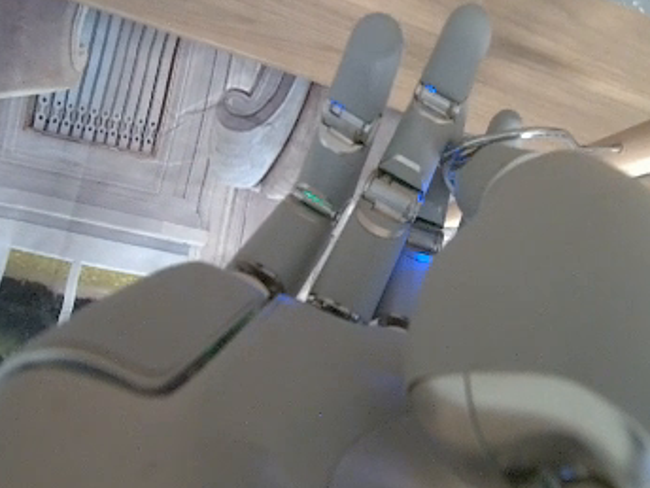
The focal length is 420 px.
Does point (535, 95) or point (278, 95) sit farther from the camera? Reply in plain English.

Point (278, 95), I'd say.

Of point (293, 6) and point (70, 165), which is a longer way from the camera? Reply in plain English.

Point (70, 165) is more distant.

Give the depth of point (494, 46) relative to the camera. Reply in plain English.

The camera is 12 in from point (494, 46).

Please tell me whether point (197, 171) or point (303, 65) is farther from the camera. Reply in plain English.

Point (197, 171) is the more distant one.

Estimate how far point (535, 95) lies from point (303, 65) in the physical scene. Reply in plain English.

approx 9 in

Taking depth into account, what's the distance between point (494, 46) and point (197, 171)? Reply in plain English.

~14 in

